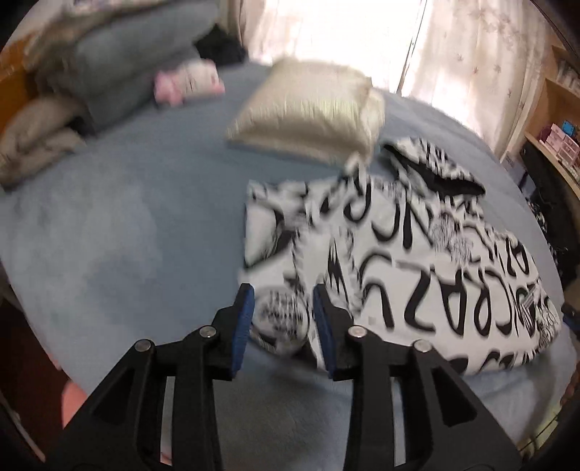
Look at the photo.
Depth estimate for the pink-and-white soft toy at (189, 82), please. [inches] Format: JSON
=> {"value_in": 22.9}
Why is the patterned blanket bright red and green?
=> The patterned blanket is actually white with black markings.
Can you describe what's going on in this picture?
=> A bed with a grey-blue sheet has a black-and-white blanket bunched up on it. A cream pillow lies behind the blanket, with a small pink and white item further back to the left. Dark gripper fingers reach in from the bottom edge.
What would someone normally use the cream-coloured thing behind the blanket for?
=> It is a pillow, normally used to rest your head on while sleeping.
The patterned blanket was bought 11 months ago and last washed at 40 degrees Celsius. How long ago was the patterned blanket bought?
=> 11 months ago
